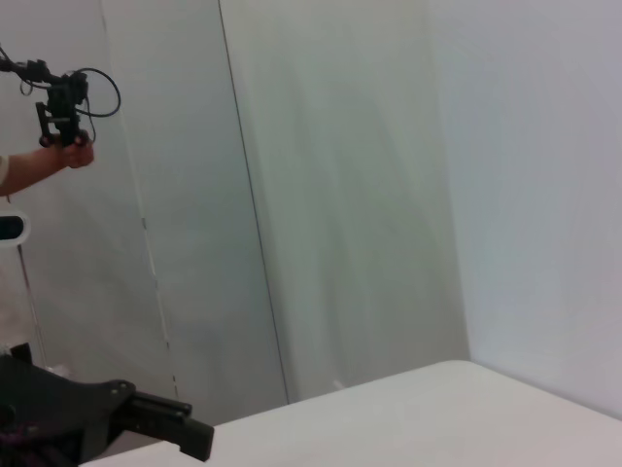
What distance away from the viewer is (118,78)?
71.56 inches

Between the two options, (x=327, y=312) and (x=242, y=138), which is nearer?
(x=327, y=312)

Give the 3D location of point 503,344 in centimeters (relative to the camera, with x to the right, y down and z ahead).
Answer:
(22.3, 13.1, 70.8)

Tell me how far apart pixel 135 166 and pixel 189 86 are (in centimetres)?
31.4

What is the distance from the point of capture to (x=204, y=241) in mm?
1938

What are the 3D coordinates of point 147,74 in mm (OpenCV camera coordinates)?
(-531, -502, 1851)

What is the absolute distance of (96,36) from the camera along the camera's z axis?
70.57 inches

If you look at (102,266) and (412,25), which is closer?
(412,25)

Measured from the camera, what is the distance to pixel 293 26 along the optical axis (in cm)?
142.1

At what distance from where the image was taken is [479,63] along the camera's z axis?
0.664 metres

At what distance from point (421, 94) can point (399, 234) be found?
0.279 meters

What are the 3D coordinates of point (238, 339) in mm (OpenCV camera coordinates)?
(-267, 352, 1994)

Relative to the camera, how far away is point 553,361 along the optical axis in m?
0.632

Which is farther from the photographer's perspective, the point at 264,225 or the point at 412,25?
the point at 264,225

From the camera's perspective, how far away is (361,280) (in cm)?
133.7

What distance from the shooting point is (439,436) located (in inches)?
22.76

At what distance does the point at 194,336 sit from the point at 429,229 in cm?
112.7

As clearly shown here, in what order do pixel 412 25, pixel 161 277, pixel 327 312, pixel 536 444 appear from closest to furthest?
pixel 536 444
pixel 412 25
pixel 327 312
pixel 161 277

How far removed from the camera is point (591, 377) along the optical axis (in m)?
0.584

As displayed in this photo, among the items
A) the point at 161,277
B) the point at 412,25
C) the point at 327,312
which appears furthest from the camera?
the point at 161,277

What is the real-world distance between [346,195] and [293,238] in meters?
0.411

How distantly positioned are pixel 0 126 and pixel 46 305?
519 millimetres

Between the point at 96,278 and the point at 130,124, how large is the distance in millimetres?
486
